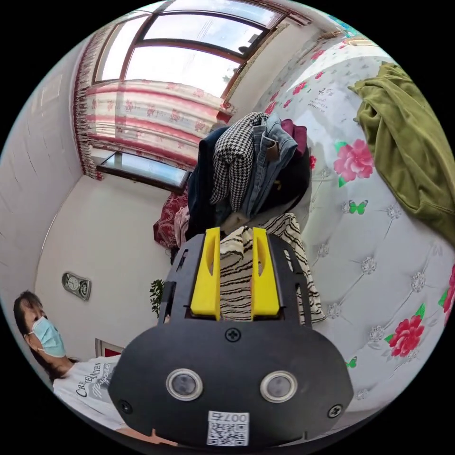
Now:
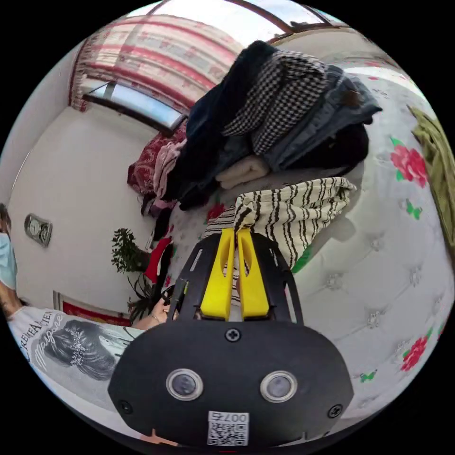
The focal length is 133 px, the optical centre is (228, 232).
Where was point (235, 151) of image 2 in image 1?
[223, 210]
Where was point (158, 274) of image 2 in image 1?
hidden
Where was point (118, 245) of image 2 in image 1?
[155, 295]
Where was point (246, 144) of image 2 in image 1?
[228, 205]
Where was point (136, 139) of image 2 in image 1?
[153, 201]
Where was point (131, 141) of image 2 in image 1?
[149, 203]
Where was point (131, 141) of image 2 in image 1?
[148, 202]
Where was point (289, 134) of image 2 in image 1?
[247, 194]
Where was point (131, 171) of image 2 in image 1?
[156, 229]
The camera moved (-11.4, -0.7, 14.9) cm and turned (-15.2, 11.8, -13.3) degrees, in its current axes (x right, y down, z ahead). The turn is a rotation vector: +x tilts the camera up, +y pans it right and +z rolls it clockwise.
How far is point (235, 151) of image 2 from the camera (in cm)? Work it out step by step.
Same point in image 1: (223, 210)
Lens distortion: too large to triangulate
Depth ≈ 35.6 cm
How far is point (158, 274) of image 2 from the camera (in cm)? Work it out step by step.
Same point in image 1: hidden, so can't triangulate
Depth ≈ 72.0 cm
